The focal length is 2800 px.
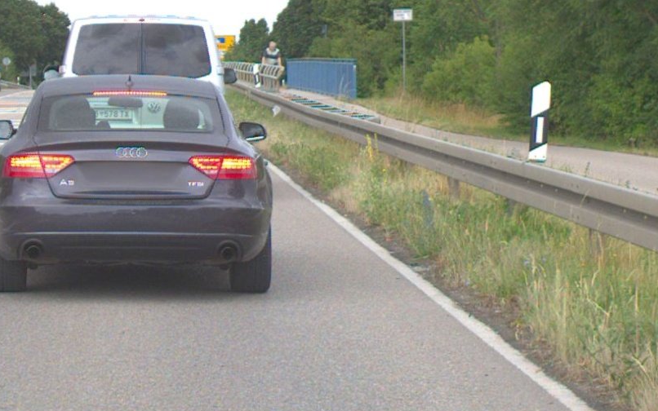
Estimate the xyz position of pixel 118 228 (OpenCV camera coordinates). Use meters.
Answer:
(-1.27, 0.14, 16.89)

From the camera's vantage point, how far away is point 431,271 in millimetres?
19684

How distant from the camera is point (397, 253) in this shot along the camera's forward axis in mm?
21701

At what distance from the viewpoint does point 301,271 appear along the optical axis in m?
19.6

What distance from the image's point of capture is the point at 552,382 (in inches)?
521

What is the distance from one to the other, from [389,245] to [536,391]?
9.52m

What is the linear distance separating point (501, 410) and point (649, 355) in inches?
50.9

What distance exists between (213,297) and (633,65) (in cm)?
3429

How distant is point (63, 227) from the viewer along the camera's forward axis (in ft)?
55.6

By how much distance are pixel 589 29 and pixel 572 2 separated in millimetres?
720

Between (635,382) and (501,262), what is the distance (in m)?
6.04

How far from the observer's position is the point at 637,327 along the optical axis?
13.8 m

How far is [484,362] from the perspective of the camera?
14026mm

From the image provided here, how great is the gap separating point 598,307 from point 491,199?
8769 millimetres

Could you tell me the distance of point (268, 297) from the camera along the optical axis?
692 inches

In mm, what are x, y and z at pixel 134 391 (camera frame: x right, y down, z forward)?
(-881, 836, 12655)

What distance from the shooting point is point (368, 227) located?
2491 centimetres

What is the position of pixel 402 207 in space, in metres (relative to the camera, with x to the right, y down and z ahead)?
(0.63, 0.02, 24.18)
